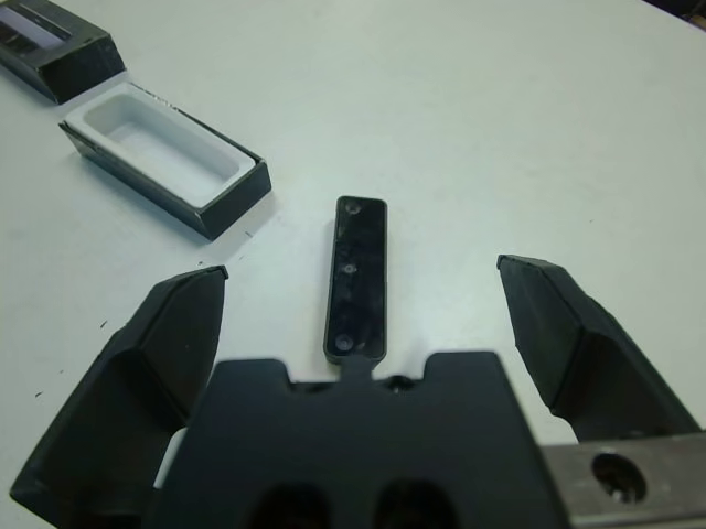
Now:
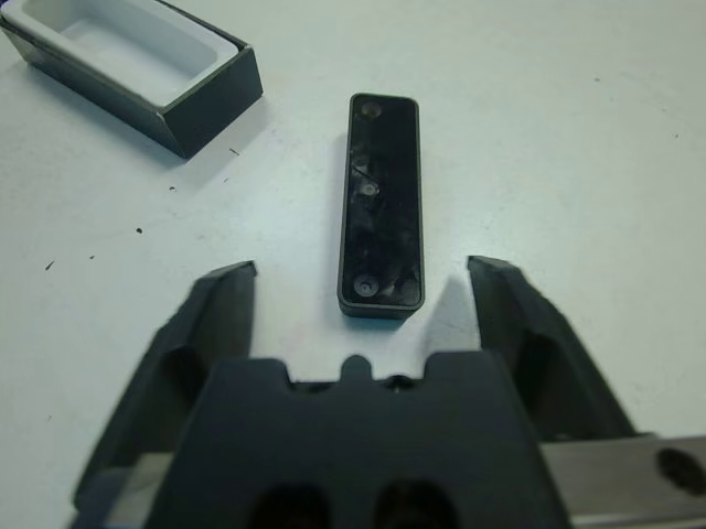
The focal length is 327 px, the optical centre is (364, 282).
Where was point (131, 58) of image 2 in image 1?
[170, 158]
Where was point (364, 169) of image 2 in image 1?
[346, 253]
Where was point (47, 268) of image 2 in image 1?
[102, 326]
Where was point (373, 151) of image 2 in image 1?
[353, 240]
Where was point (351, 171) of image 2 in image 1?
[336, 255]
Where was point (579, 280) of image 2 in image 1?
[508, 337]
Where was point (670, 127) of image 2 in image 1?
[589, 212]
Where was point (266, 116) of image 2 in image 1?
[274, 206]
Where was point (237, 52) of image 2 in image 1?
[254, 165]
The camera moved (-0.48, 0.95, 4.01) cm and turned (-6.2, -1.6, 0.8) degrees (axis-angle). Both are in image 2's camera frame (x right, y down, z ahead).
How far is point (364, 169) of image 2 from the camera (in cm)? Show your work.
Match in image 1: (346, 253)
Lens distortion: small
With the camera's turn undone = (346, 253) rotated by (6.2, 1.6, -0.8) degrees = (354, 217)
Shift in y = 217 - 169 = 48 px
Pixels from centre = 217 - 282 = -65 px
Depth = (focal length × move down - pixels from centre × move ahead) / shift = (327 × 0.95 - (-65) × 4.01) / 48 = (310.65 - (-260.65)) / 48 = 571.3 / 48 = 11.9 cm
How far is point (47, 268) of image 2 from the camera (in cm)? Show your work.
Match in image 1: (102, 326)
Lens distortion: small
With the camera's turn undone = (102, 326) rotated by (6.2, 1.6, -0.8) degrees = (119, 293)
Shift in x = 119 - 47 = 72 px
Pixels from centre = 119 - 364 = -245 px
Depth = (focal length × move right - pixels from centre × move ahead) / shift = (327 × (-0.48) - (-245) × 4.01) / 72 = (-156.96 - (-982.45)) / 72 = 825.49 / 72 = 11.5 cm
